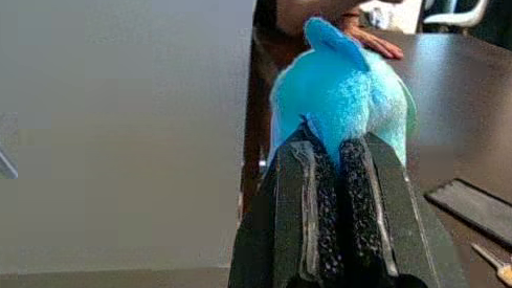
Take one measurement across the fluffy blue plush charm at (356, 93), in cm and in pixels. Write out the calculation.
True span ≈ 4.0 cm
Edge pixels: (273, 86), (413, 99)
Span in pixels = sqrt((413 - 273)^2 + (99 - 86)^2) = 141 px
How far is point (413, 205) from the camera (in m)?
0.076
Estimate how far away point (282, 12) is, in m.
0.978
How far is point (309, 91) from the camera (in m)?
0.104
